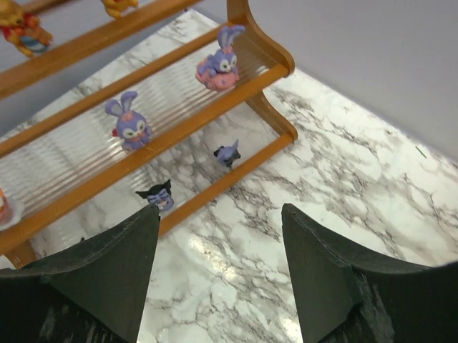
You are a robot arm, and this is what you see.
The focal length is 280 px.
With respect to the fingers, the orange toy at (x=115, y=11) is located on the left.
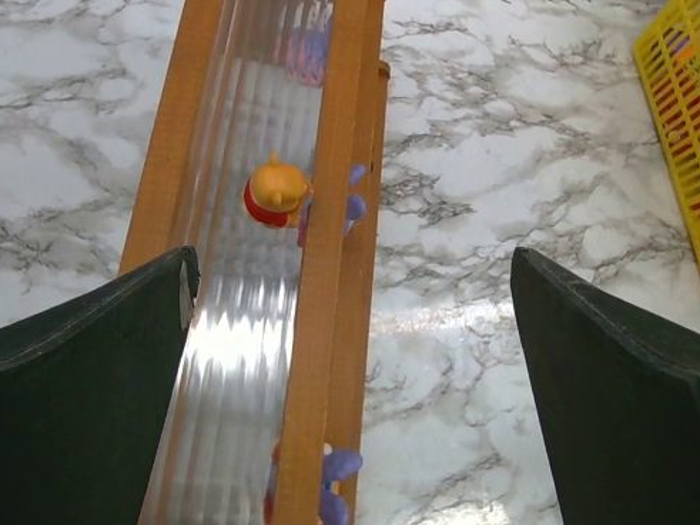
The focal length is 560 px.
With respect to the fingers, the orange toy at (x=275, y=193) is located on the left.
